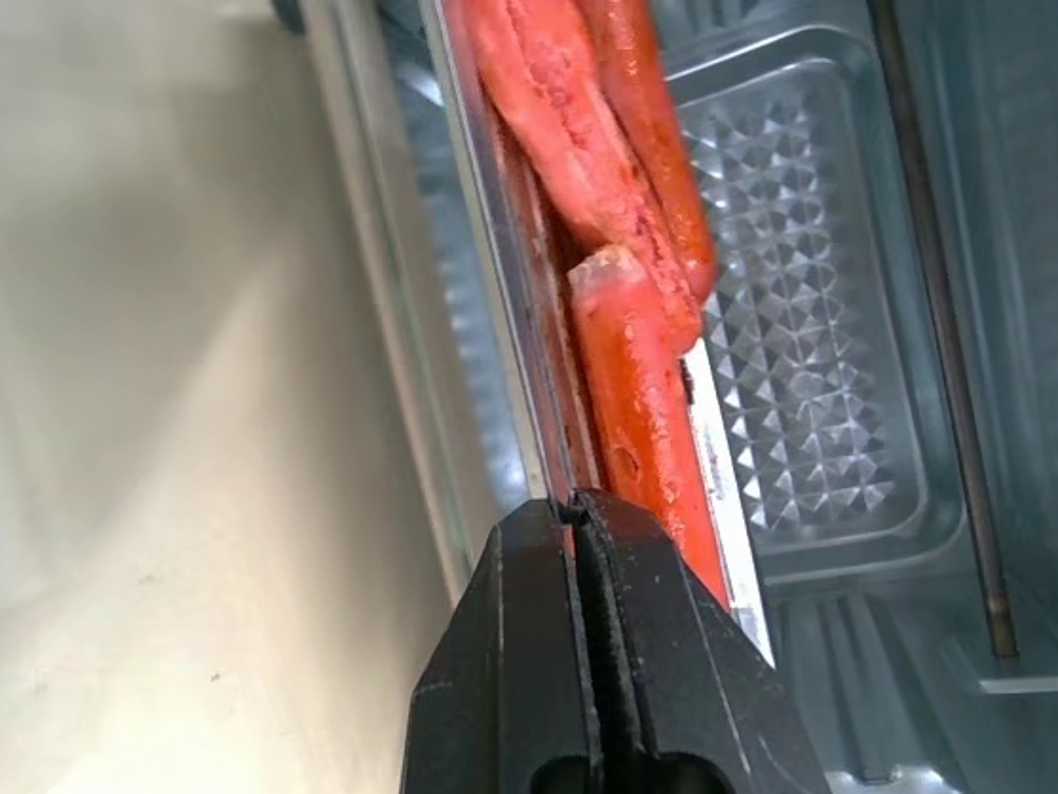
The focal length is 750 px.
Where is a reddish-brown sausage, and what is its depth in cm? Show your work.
Position in the image: (637, 388)
Edge pixels: (601, 440), (688, 421)
Size in pixels = √((688 − 601)² + (440 − 421)²) = 89 px
Physical size ≈ 1.4 cm
Distance from the camera = focal length × physical size ÷ size in pixels = 750 × 1.4 ÷ 89 = 11.8 cm
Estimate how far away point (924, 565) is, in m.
0.262
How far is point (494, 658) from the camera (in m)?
0.065
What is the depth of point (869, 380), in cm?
27.1
